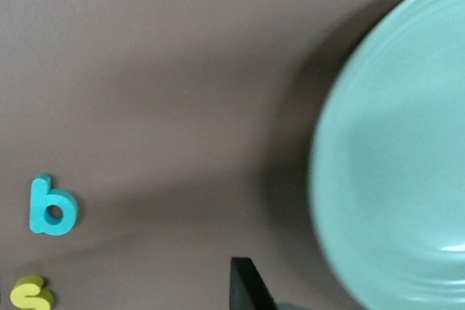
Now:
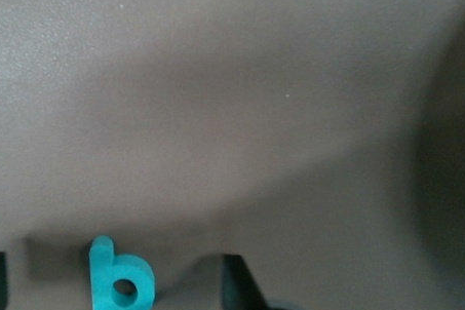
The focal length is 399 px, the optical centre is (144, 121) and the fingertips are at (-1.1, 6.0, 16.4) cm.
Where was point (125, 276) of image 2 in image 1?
[56, 203]
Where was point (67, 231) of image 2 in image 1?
[18, 165]
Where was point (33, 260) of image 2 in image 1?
out of view
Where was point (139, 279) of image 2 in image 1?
[65, 207]
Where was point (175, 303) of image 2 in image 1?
[89, 226]
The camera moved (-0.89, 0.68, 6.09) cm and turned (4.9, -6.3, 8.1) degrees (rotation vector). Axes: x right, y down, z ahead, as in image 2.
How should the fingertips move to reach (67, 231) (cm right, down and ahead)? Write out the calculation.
In image 1: (18, 165)
Lens distortion: small
Corrected for the turn = (18, 165) rotated by (-4.9, 6.3, -8.1) degrees = (73, 212)
Shift in y = 212 - 231 = -19 px
Pixels from centre = 212 - 121 = 91 px
Depth = (focal length * move down - pixels from centre * move ahead) / shift = (399 * 0.68 - 91 * 6.09) / (-19) = (271.32 - 554.19) / (-19) = -282.87 / (-19) = 14.9 cm
Right of the camera = (x - centre x) * depth / focal length = (67 - 144) * 14.9 / 399 = -2.9 cm
Down from the camera = (y - centre y) * depth / focal length = (231 - 121) * 14.9 / 399 = 4.1 cm
From the fingertips = (right, down, depth) - fingertips = (-2.9, 4.1, 14.9) - (-1.1, 6.0, 16.4) = (-1.8, -1.9, -1.5) cm
Between the fingers? no
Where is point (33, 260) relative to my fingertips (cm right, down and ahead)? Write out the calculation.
In image 1: out of view, so can't triangulate
Depth by eye ~ 16.1 cm
Right of the camera = (x - centre x) * depth / focal length = (33 - 144) * 16.1 / 399 = -4.5 cm
Down from the camera = (y - centre y) * depth / focal length = (260 - 121) * 16.1 / 399 = 5.6 cm
From the fingertips = (right, down, depth) - fingertips = (-4.5, 5.6, 16.1) - (-1.1, 6.0, 16.4) = (-3.4, -0.4, -0.3) cm
Between the fingers? maybe
